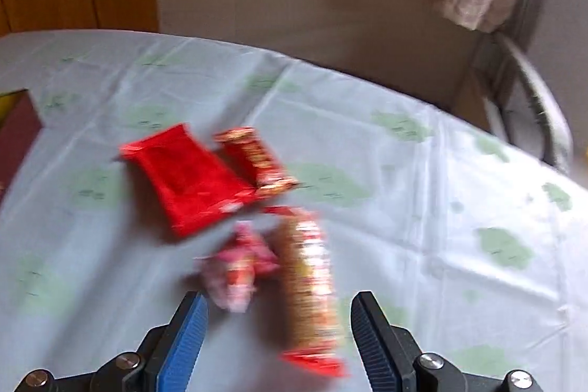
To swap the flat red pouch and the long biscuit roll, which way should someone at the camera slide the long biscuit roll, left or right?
left
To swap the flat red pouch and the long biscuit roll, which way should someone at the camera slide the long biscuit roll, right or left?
left
